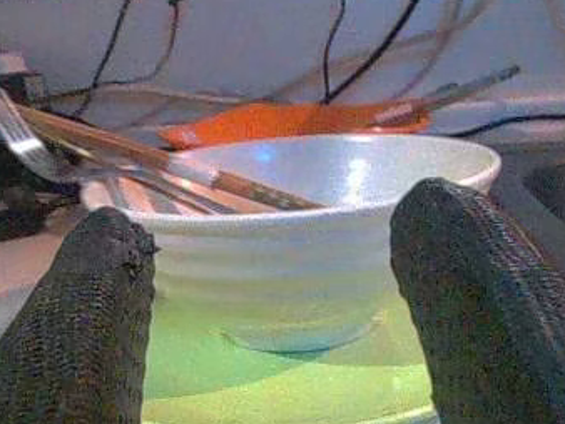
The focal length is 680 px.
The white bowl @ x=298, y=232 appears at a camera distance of 20.4 cm.
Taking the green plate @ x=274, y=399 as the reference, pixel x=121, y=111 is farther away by 50.0 cm.
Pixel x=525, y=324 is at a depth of 6.9 cm.
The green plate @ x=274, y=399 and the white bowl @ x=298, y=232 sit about 6.7 cm from each other.
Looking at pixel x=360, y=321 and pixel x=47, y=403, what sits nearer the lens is pixel x=47, y=403.
